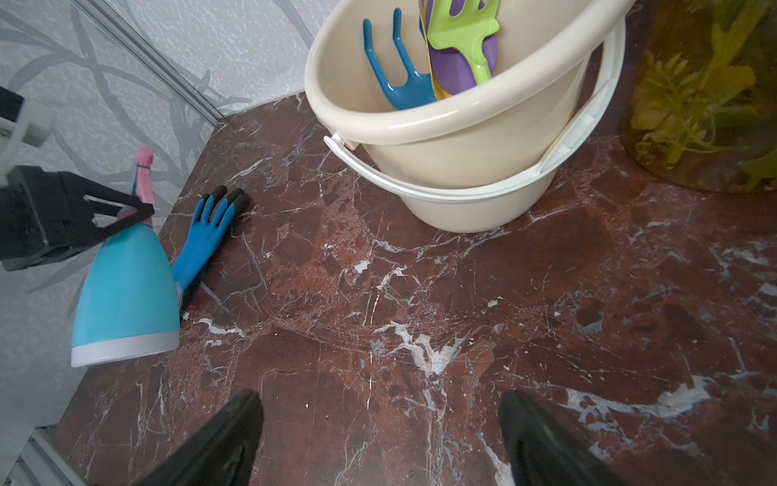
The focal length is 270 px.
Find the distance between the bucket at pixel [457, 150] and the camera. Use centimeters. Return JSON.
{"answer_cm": 17.1}
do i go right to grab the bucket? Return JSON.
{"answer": true}
